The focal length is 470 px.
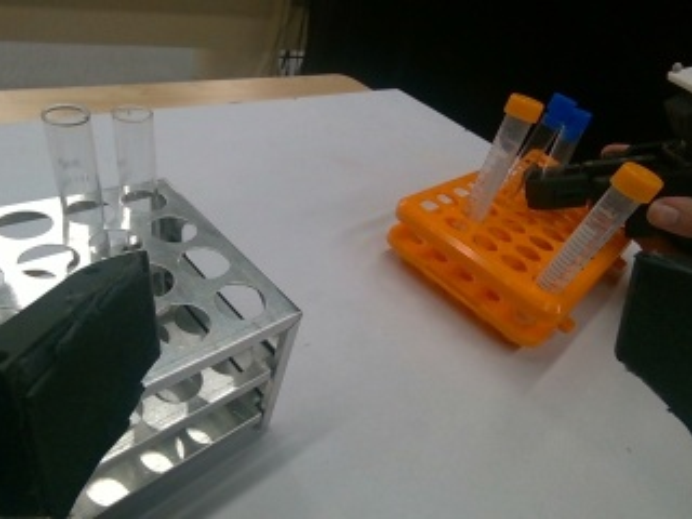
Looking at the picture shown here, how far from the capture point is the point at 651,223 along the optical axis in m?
0.331

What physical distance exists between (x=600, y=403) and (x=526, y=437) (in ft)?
0.227

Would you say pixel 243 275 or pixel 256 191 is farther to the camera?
pixel 256 191

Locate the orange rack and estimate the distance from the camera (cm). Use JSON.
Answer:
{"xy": [483, 269], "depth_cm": 28.5}

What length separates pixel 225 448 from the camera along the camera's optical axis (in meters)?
0.202

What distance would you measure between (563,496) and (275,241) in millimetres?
224

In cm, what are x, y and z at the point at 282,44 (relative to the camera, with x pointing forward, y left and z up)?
(182.4, 25.0, 84.1)

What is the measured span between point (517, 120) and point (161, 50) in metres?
1.646

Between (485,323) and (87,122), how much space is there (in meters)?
0.259

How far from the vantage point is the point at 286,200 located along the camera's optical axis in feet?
1.217

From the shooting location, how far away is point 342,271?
0.320 m

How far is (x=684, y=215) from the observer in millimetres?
300

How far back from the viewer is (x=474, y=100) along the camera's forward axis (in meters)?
1.239

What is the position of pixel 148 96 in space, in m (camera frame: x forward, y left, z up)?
(0.489, 0.209, 0.172)

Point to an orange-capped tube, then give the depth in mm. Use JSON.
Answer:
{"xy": [597, 221], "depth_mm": 250}

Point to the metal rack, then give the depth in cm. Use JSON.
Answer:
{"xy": [204, 293], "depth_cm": 16.7}

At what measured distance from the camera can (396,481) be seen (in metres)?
0.213

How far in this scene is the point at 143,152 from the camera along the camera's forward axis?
184 millimetres

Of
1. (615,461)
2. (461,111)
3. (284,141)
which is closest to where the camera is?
(615,461)

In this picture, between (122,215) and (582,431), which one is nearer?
(122,215)
